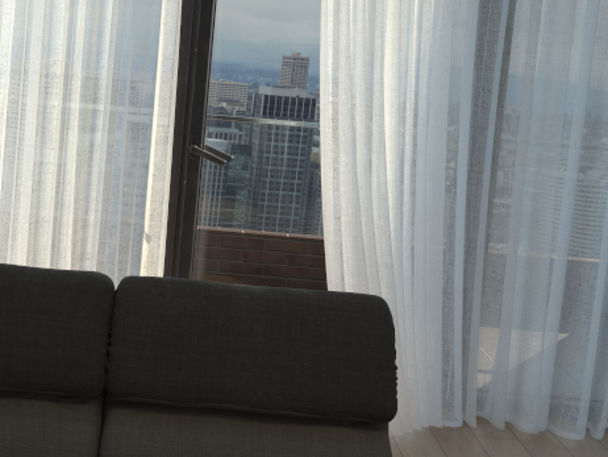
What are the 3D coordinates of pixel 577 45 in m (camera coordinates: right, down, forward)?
(0.96, -0.65, 4.23)

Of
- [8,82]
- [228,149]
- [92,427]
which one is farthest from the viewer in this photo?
[228,149]

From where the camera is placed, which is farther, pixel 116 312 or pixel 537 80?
pixel 537 80

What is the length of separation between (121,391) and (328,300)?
0.53 m

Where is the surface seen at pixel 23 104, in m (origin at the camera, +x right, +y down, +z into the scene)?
(-1.03, -0.45, 4.18)

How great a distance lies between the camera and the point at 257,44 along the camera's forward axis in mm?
4557

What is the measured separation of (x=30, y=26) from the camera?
4.15 m

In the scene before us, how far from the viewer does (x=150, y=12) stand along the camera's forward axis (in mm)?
4092

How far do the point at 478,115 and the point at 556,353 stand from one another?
3.02ft

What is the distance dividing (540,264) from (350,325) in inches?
69.7

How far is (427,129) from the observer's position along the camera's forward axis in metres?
4.16

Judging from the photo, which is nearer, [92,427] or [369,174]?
[92,427]

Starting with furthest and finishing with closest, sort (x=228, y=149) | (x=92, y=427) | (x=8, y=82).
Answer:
(x=228, y=149) > (x=8, y=82) > (x=92, y=427)

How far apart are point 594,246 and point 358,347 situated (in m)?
1.89

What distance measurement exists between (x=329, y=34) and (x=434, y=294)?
0.99m

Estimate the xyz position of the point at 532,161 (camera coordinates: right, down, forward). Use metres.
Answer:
(0.82, -0.25, 4.35)

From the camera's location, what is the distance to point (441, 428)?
4.38 meters

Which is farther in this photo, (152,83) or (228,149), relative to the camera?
(228,149)

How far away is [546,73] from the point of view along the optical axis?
168 inches

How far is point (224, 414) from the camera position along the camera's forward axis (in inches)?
103

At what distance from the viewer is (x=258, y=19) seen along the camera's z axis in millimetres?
4545

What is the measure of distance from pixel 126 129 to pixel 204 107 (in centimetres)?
54

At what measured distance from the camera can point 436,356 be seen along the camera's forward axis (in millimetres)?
4257
